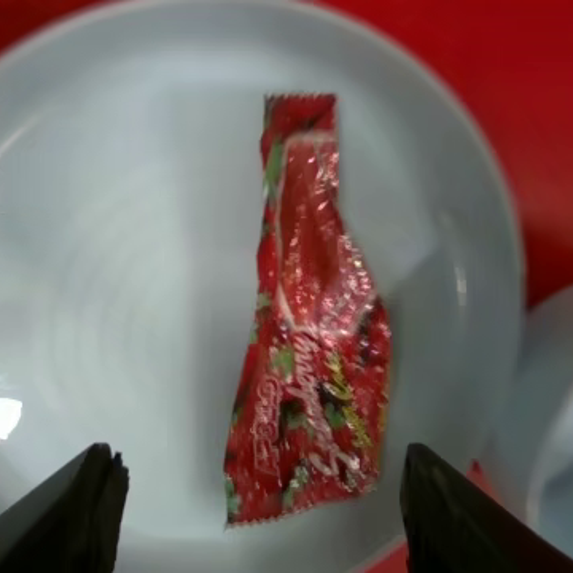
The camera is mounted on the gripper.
Prompt: So if I just push forward from here, do I pass within 2 cm of the plate at pixel x=56, y=287? Return a boolean.
Response: False

Prompt: So if I just push forward from here, do I pass within 2 cm of the red wrapper? Return a boolean.
Response: False

Prompt: In the approach direction, what's the distance between the fingertips and the red wrapper? Give it in cm.
Response: 5.3 cm.

Prompt: Along the tool's pointing axis, how far past the tip is the plate at pixel x=56, y=287? Give it in cm.
Response: 6.2 cm.

